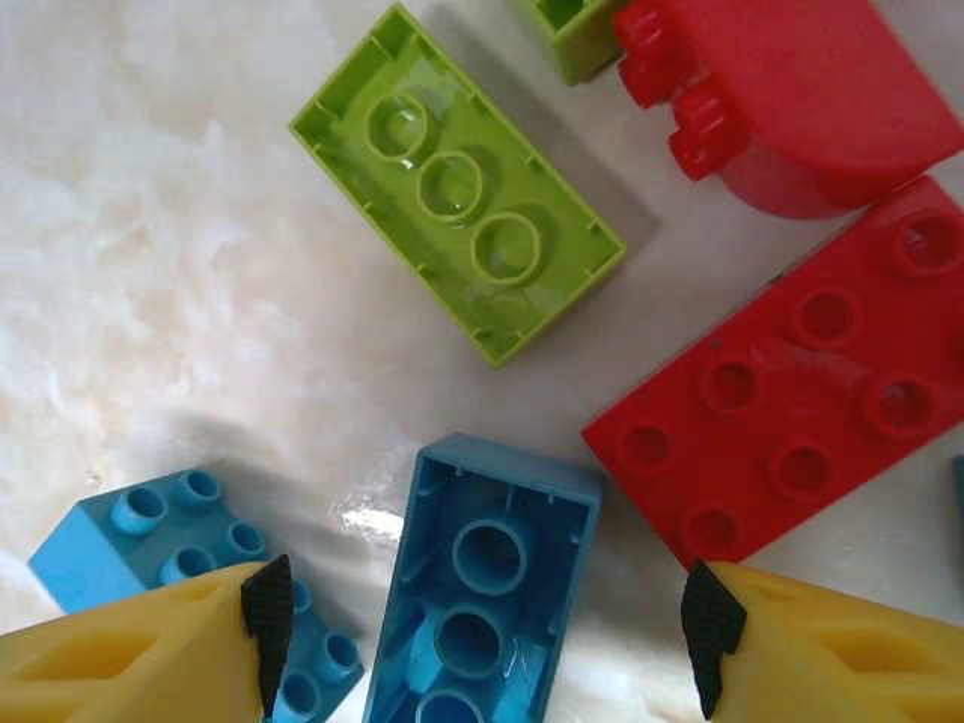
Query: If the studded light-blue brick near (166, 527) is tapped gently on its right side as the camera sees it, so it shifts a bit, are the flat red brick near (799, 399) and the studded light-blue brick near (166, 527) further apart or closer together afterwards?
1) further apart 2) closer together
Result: 1
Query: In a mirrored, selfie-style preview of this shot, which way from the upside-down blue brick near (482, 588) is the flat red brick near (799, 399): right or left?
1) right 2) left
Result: 2
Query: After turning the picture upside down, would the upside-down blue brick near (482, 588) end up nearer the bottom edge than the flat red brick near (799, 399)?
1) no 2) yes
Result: 1
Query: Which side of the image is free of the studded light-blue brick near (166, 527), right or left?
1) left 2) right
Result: 2
